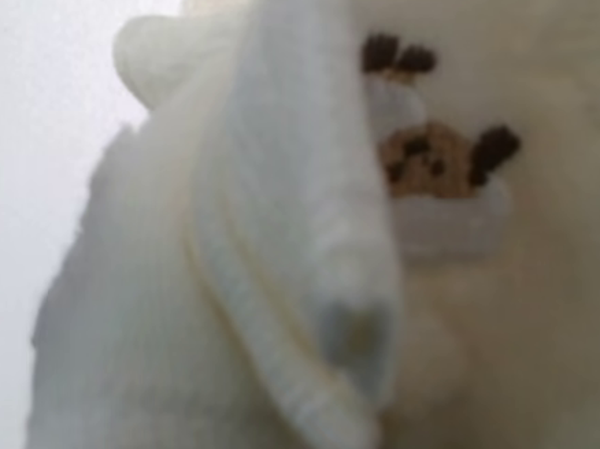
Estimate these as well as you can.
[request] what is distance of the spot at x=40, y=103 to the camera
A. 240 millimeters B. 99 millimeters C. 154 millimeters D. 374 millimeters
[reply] A.
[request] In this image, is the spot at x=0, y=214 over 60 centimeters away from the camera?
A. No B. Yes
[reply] A.
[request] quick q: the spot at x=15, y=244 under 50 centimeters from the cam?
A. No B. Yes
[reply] B.
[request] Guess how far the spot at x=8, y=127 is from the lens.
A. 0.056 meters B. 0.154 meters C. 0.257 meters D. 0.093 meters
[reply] C.
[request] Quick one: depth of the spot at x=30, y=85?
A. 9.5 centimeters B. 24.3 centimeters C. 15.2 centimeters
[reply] B.
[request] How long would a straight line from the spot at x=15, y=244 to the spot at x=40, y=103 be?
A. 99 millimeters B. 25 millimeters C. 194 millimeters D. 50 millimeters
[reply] D.
